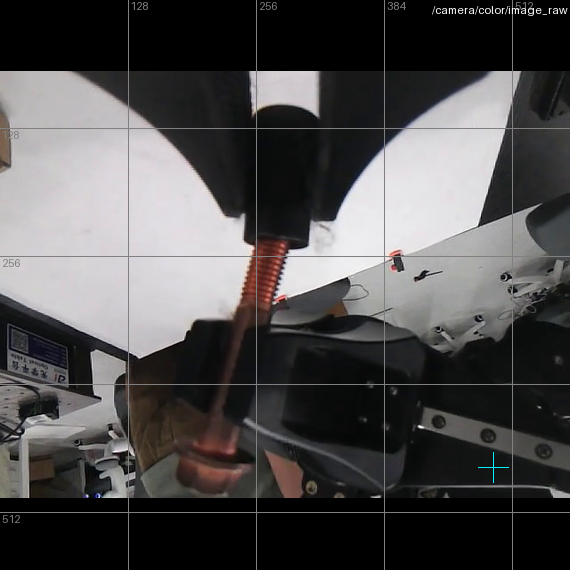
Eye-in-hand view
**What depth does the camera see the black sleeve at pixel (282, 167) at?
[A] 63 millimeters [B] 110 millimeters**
[B]

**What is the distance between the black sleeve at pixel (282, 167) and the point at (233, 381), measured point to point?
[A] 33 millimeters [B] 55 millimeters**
[B]

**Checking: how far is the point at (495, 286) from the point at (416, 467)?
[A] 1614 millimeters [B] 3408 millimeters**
[B]

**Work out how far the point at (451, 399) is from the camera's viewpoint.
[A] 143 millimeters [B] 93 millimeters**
[A]

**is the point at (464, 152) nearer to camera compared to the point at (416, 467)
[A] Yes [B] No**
[B]

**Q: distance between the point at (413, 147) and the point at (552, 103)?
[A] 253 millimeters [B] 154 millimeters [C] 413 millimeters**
[B]

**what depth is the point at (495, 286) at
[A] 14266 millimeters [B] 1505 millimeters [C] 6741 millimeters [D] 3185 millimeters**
[D]

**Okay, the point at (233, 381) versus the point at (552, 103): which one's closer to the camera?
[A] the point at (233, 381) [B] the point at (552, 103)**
[A]

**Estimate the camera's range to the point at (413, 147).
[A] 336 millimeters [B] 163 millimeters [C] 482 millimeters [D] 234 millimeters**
[C]

